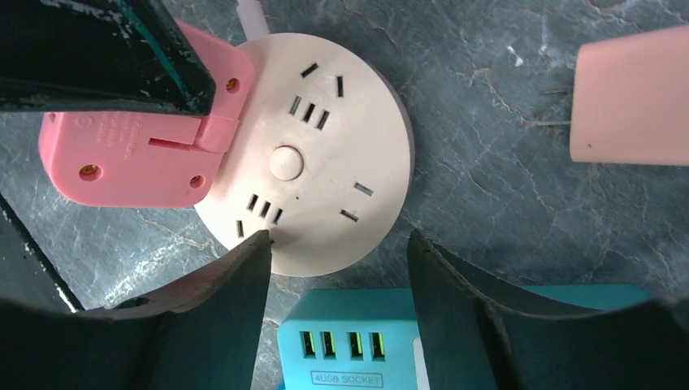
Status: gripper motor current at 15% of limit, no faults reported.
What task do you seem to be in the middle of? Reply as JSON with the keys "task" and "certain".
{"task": "handling electrical plugs and sockets on a dark marbled surface", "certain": false}
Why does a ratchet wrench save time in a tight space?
It turns the fastener one way and swings back freely, so you needn't lift it off and reposition it.
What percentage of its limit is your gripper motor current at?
15%
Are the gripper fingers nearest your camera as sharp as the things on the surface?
No, they look blurrier.
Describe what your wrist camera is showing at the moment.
Black gripper fingers are over a round pale socket with slots and a central button, with pink pieces to either side and a teal block with USB ports below, all on a dark grey marbled surface.
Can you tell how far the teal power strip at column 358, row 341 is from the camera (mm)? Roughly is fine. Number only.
151
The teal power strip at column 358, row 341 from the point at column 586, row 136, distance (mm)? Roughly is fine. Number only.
118
